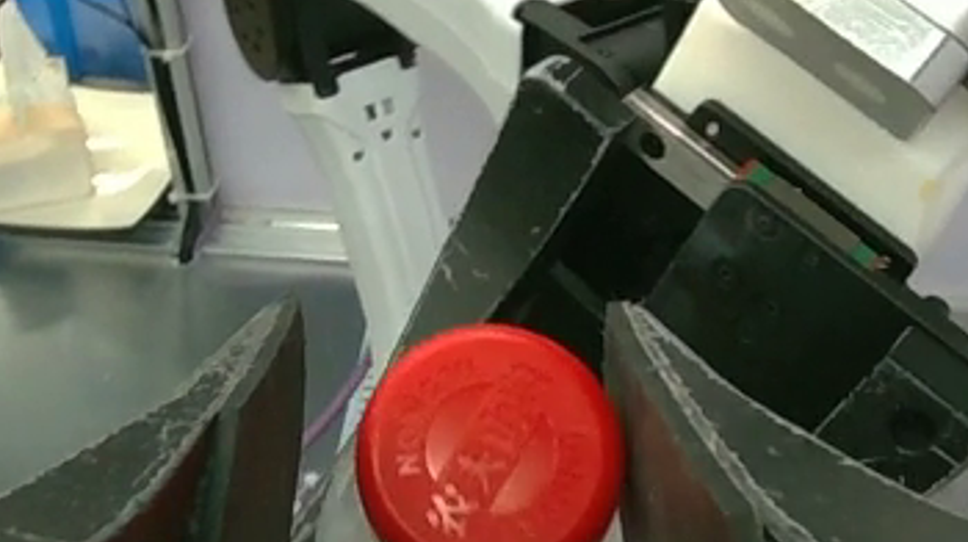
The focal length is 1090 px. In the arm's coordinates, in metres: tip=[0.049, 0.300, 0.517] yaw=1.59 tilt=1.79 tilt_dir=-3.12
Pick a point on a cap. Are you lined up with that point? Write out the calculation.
Cap: at (490, 463)
Going straight down, the gripper lands: below the picture
Error right in the picture ≈ 0.003 m
Error up in the picture ≈ -0.029 m (measured in the arm's xy plane; from this camera angle, the point appears above the landing spot)
Picture right, in the arm's axes = (cos(yaw), sin(yaw)) = (cos(1.59), sin(1.59)) = (-0.019, 1.000)
Picture up, in the arm's axes = (-sin(yaw), cos(yaw)) = (-1.000, -0.019)
Move = error right · picture right + error up · picture up = 0.003 · (-0.019, 1.000) + (-0.029) · (-1.000, -0.019) = (0.029, 0.004) m
Target = tip + move = (0.049, 0.300) + (0.029, 0.004) = (0.078, 0.304) m
Distance to move = √(0.029² + 0.004²) = 0.029 m
Lined up (within 0.02 m)? 0.029 ≥ 0.02, so no
